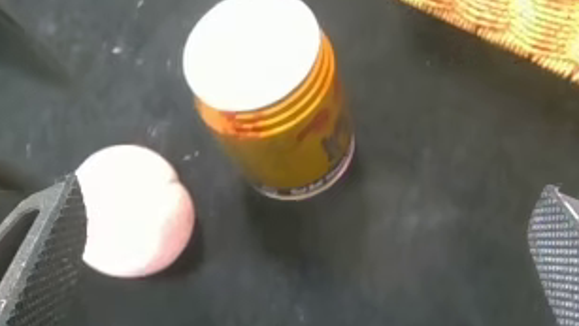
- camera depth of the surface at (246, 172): 31 cm
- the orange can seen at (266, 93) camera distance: 25 cm
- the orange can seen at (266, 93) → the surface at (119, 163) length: 11 cm
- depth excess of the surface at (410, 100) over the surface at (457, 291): 5 cm
